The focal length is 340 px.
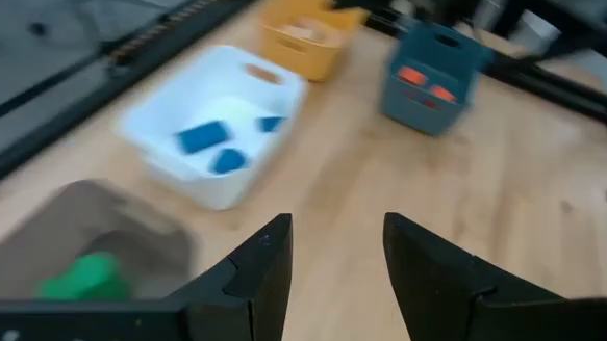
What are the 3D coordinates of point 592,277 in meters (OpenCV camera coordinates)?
(0.366, 0.135, 0.413)

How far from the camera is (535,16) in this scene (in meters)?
0.843

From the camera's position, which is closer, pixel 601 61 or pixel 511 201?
pixel 511 201

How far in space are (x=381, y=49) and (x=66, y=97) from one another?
148.7 cm

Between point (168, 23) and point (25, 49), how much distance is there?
1605 millimetres

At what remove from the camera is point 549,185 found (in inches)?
19.59

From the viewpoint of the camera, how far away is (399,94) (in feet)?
1.593

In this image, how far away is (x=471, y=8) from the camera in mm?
597

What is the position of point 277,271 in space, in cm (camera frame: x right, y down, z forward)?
(-0.5, 2.2, 7.2)

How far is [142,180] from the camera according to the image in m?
0.406

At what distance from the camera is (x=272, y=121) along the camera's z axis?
1.573ft

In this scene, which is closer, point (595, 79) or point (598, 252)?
point (598, 252)

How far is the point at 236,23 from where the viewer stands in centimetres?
62.9

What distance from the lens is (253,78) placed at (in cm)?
46.8

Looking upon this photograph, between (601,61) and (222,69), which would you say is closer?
(222,69)

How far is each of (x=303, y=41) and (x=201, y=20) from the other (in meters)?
0.219

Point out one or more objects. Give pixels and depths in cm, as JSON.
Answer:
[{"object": "orange bin", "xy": [299, 49], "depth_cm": 51.0}]

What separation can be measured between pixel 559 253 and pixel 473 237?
12.0 centimetres
